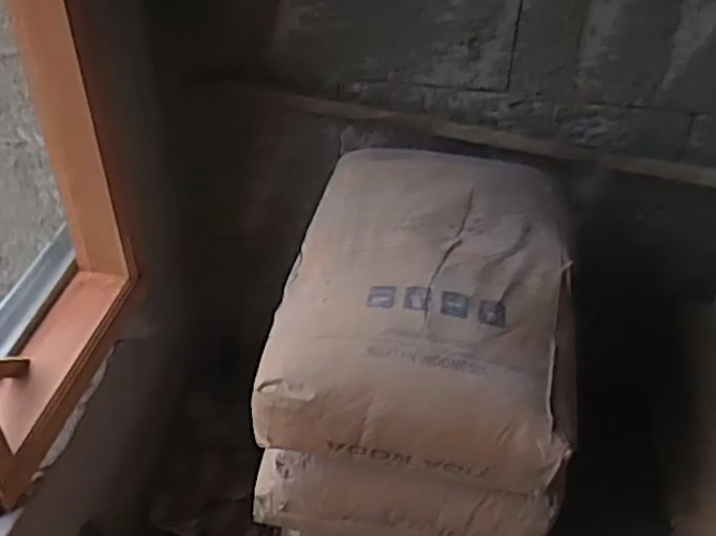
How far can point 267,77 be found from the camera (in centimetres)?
135.4

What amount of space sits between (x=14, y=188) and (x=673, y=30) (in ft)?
4.23

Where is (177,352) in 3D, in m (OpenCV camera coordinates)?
(-0.373, 0.174, 1.559)

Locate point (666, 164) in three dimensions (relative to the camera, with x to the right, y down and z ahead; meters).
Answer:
(0.538, -0.181, 1.318)

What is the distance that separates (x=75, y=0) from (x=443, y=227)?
0.57 m

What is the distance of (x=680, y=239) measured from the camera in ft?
4.51

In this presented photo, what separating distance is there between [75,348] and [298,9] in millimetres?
654

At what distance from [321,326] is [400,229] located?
19.4 centimetres

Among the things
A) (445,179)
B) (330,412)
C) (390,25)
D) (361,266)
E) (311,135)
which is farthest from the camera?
(311,135)

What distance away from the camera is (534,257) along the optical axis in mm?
972

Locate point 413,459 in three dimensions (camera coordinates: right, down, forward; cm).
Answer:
(6.4, 22.2, 87.4)

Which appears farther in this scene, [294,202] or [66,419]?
[294,202]

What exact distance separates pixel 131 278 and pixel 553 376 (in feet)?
2.42

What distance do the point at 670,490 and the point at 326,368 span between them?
31.45 inches

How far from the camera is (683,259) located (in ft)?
4.51

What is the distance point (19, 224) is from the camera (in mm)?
1636

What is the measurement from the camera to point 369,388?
2.753 feet

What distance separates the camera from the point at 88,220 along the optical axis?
122.0cm

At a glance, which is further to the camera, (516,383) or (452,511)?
(452,511)

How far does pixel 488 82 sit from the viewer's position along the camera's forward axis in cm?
127.8

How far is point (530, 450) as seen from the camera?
0.84 metres

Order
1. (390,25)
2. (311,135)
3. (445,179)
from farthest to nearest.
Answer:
1. (311,135)
2. (390,25)
3. (445,179)

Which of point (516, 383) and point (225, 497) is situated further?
point (225, 497)
